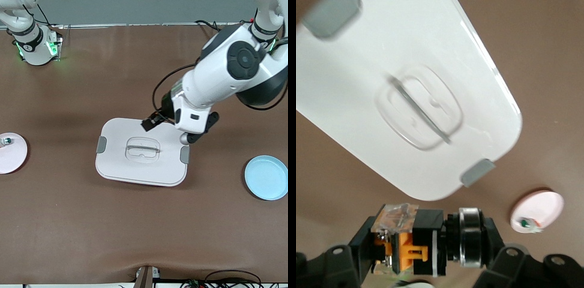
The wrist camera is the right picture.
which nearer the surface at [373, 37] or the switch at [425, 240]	the switch at [425, 240]
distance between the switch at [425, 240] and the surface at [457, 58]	24.3 cm
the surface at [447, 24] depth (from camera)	27.9 cm
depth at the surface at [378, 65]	28.5 cm
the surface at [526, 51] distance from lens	47.8 cm
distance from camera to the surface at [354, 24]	25.6 cm
